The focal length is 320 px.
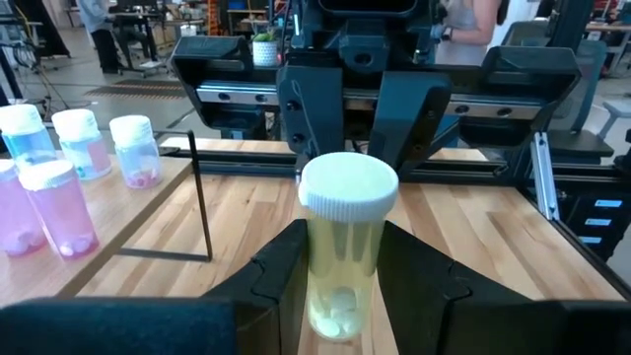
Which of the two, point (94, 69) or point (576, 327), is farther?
point (94, 69)

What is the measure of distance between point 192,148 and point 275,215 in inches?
7.97

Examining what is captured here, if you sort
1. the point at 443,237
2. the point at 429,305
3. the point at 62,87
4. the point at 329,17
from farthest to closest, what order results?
1. the point at 62,87
2. the point at 443,237
3. the point at 329,17
4. the point at 429,305

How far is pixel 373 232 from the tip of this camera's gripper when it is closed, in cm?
2.0

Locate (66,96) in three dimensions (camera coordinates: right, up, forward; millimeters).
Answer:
(-3036, 1016, 3820)

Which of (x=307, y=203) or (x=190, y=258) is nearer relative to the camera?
(x=307, y=203)

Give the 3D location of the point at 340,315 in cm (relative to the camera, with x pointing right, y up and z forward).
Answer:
(0.8, -4.6, 10.8)

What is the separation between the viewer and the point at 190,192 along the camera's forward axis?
56.6 centimetres

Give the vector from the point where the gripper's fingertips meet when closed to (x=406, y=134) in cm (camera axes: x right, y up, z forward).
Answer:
(3.1, 4.0, 3.9)

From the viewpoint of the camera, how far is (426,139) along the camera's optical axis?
15.4 centimetres

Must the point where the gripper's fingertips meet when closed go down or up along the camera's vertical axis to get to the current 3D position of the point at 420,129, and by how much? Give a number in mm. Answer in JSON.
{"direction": "up", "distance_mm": 43}

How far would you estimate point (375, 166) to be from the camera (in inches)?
3.81

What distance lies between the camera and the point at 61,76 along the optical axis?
4.268 meters

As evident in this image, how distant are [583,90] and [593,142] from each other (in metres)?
0.356

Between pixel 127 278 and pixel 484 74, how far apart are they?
427mm

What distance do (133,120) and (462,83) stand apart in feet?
0.898

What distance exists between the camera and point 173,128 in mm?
3182

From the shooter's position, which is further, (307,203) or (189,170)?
(189,170)

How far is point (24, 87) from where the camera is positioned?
11.602 ft

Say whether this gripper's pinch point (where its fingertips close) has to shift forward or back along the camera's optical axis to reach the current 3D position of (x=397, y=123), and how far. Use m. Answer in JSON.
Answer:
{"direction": "forward", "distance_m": 0.037}

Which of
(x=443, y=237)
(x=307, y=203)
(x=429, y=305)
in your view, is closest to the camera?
(x=429, y=305)

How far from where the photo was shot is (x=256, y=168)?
624mm

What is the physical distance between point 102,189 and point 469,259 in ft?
1.427

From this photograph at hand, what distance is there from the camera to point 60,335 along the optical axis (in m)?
0.035

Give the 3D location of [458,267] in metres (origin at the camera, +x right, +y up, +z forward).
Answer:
(0.032, -0.020, 0.072)

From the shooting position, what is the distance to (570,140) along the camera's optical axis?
1.846 m

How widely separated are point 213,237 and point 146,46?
5.212 metres
